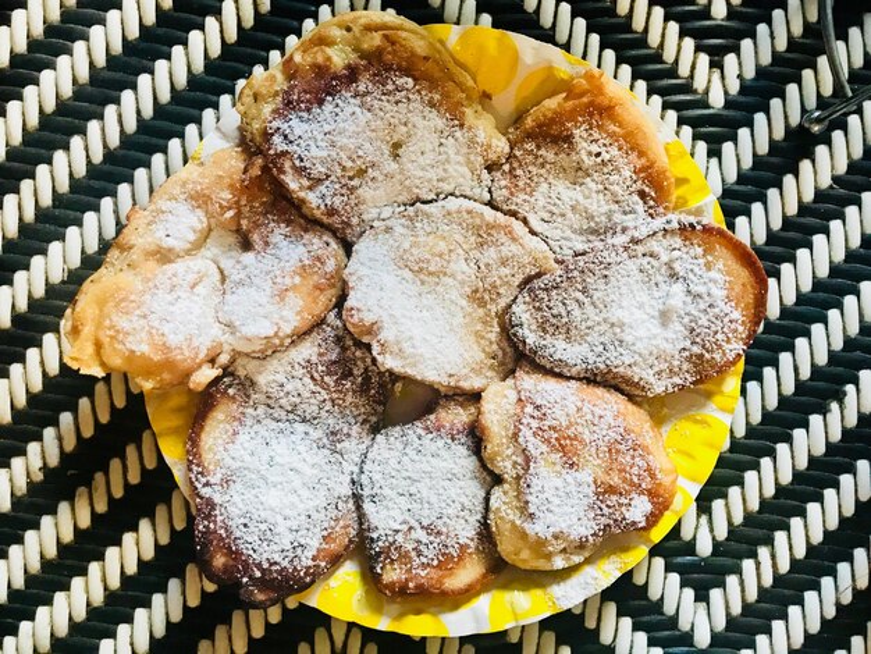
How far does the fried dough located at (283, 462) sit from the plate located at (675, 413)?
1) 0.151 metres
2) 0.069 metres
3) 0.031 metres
1) 0.151 metres

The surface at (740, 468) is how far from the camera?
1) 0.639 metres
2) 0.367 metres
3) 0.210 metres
1) 0.639 metres

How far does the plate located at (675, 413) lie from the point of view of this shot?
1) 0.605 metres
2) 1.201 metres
1) 0.605 metres

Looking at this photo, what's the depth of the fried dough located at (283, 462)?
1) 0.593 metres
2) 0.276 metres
1) 0.593 metres

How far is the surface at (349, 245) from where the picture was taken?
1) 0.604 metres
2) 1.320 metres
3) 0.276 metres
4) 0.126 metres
1) 0.604 metres

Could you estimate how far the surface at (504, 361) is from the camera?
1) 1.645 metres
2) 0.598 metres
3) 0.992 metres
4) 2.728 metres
2) 0.598 metres

